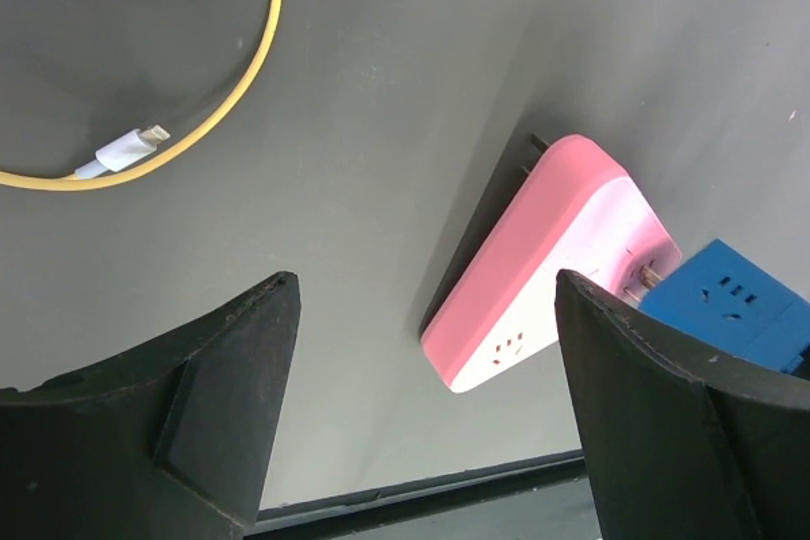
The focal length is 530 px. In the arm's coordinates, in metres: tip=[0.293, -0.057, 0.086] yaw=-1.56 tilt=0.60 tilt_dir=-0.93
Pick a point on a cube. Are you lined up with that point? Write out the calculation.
Cube: pixel (733, 303)
Where the gripper would land if it went straight down: (338, 184)
Error right in the picture ≈ 0.150 m
Error up in the picture ≈ -0.062 m
Picture right, in the arm's axes = (cos(yaw), sin(yaw)) = (cos(-1.56), sin(-1.56)) = (0.011, -1.000)
Picture up, in the arm's axes = (-sin(yaw), cos(yaw)) = (1.000, 0.011)
Move = error right × picture right + error up × picture up = 0.150 × (0.011, -1.000) + (-0.062) × (1.000, 0.011) = (-0.060, -0.151) m
Target = tip + move = (0.293, -0.057) + (-0.060, -0.151) = (0.233, -0.208) m
Distance to move = √((-0.060)² + (-0.151)²) = 0.162 m
Lined up (within 0.02 m)? 0.162 ≥ 0.02, so no
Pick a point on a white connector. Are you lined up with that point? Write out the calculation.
White connector: pixel (125, 148)
Where the gripper would land if it went straight down: (338, 184)
Error right in the picture ≈ -0.067 m
Error up in the picture ≈ 0.033 m
Picture right, in the arm's axes = (cos(yaw), sin(yaw)) = (cos(-1.56), sin(-1.56)) = (0.011, -1.000)
Picture up, in the arm's axes = (-sin(yaw), cos(yaw)) = (1.000, 0.011)
Move = error right × picture right + error up × picture up = -0.067 × (0.011, -1.000) + 0.033 × (1.000, 0.011) = (0.032, 0.067) m
Target = tip + move = (0.293, -0.057) + (0.032, 0.067) = (0.325, 0.010) m
Distance to move = √(0.032² + 0.067²) = 0.074 m
Lined up (within 0.02 m)? 0.074 ≥ 0.02, so no
